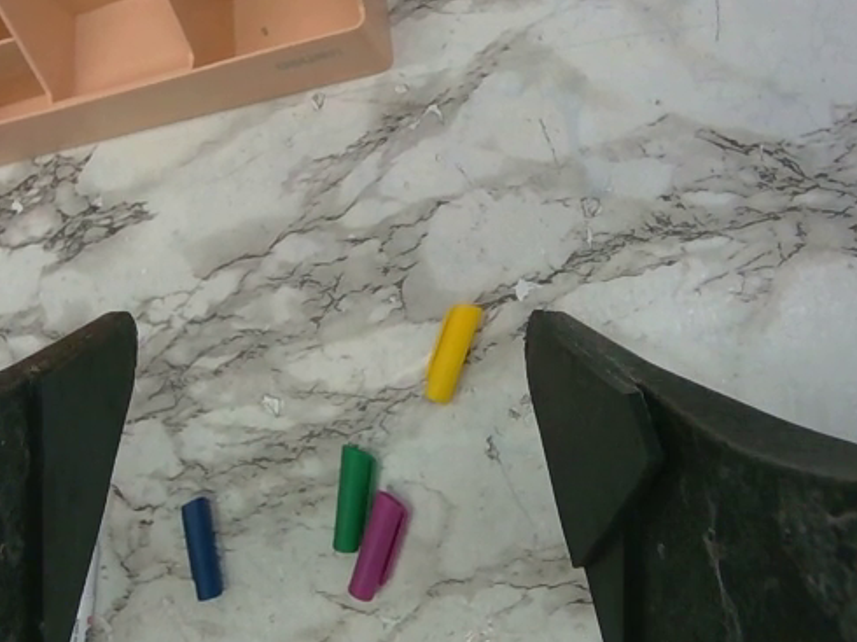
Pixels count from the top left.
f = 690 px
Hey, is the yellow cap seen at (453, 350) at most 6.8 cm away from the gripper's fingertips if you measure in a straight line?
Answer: No.
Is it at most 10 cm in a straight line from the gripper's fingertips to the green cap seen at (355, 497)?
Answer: No.
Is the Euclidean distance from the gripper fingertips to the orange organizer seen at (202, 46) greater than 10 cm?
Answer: Yes.
